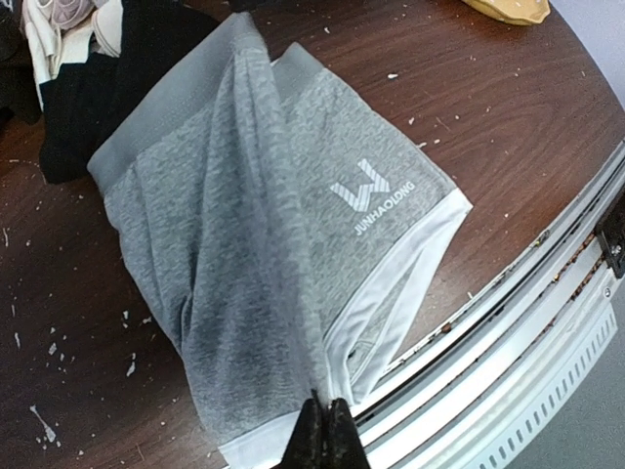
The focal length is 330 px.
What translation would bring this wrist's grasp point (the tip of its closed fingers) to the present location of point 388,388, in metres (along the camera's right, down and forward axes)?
(0.048, 0.053, 0.128)

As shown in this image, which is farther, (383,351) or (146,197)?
(383,351)

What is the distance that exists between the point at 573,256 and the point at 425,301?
0.594ft

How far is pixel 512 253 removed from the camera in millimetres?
242

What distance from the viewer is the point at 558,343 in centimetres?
23.8

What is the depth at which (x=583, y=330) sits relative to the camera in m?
0.245

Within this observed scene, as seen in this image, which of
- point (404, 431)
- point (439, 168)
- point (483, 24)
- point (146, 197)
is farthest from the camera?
point (483, 24)

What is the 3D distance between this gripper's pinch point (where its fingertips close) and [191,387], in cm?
12.7

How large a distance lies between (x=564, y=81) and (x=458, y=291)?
0.306m

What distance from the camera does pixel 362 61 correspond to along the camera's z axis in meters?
0.239

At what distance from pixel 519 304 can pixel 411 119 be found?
0.578 feet

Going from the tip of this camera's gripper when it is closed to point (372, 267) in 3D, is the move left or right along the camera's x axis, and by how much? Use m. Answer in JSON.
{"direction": "right", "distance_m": 0.033}

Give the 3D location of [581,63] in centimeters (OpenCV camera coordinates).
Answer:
(35.6, -24.8, 30.5)

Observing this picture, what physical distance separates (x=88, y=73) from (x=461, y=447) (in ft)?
1.294

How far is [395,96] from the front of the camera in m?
0.240

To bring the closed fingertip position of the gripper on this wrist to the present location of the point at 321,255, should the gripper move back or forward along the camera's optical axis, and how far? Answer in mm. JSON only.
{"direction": "forward", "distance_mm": 119}

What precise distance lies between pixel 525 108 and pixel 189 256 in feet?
1.070

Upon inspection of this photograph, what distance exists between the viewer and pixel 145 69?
0.504ft

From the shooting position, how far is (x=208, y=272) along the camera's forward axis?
0.177 metres

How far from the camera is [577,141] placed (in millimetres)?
277

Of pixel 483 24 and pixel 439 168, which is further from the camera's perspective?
pixel 483 24

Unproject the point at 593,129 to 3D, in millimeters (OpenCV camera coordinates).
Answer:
(329, -139, 287)

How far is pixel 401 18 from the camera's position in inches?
9.98

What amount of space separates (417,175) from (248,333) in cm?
16.1

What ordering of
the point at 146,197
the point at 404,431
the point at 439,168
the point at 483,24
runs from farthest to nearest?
the point at 483,24, the point at 439,168, the point at 404,431, the point at 146,197

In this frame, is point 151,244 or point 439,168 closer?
point 151,244

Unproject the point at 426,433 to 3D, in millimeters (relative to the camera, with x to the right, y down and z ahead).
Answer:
(79, 143, 211)
